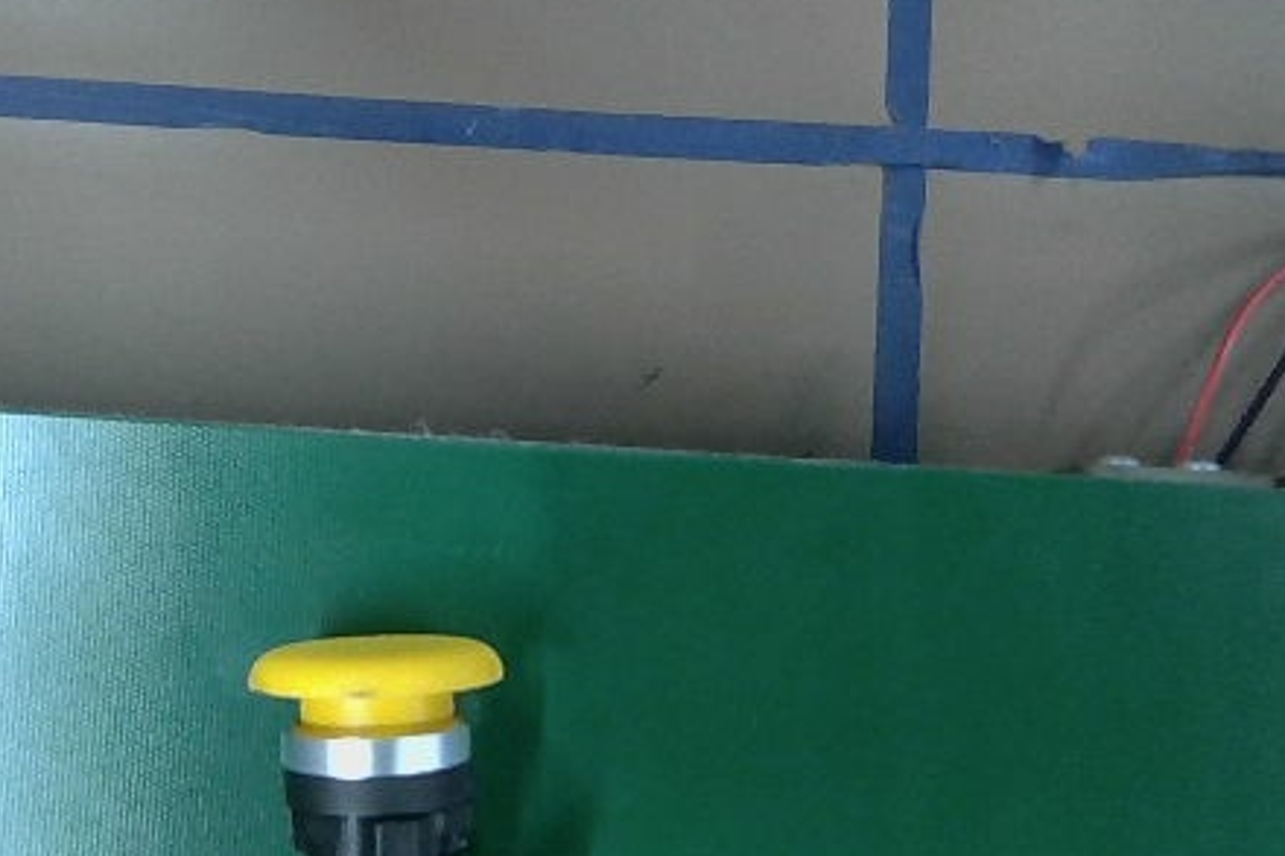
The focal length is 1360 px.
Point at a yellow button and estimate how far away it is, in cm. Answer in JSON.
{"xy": [381, 676], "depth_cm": 20.9}
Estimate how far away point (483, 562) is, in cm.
23.1
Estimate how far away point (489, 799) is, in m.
0.23
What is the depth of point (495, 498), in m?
0.23
